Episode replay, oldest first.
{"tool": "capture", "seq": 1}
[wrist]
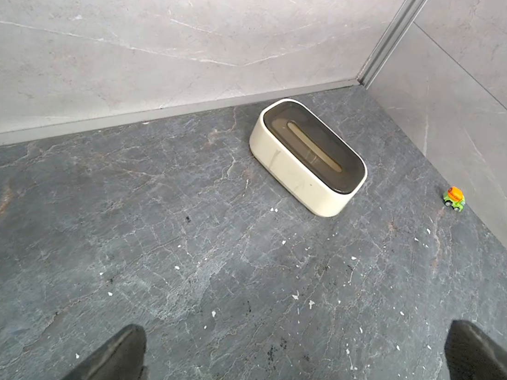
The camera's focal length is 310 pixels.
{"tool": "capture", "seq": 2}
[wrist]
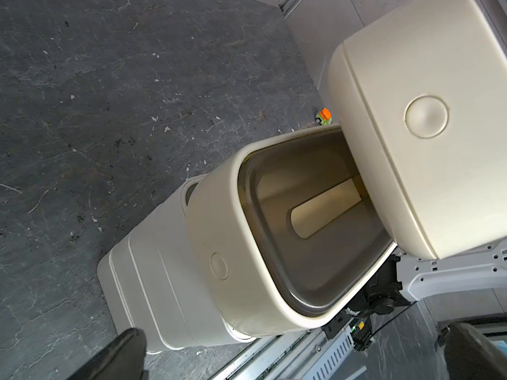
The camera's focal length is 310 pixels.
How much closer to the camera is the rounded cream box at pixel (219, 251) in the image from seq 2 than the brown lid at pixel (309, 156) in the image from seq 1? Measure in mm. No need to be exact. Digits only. 309
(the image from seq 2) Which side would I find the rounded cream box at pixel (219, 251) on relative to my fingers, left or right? left
